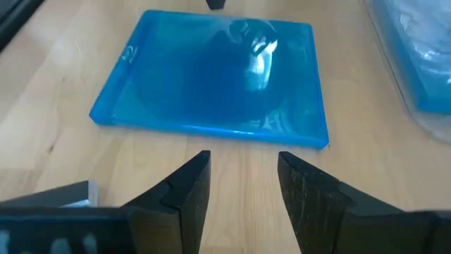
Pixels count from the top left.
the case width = 182 mm
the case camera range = 199 mm
